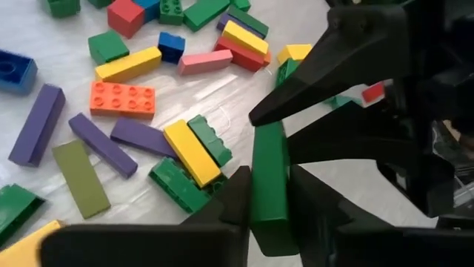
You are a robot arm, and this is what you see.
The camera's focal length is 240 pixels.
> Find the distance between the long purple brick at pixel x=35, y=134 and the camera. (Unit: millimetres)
210
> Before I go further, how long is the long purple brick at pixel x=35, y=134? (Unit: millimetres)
77
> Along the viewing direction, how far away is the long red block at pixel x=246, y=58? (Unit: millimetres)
353
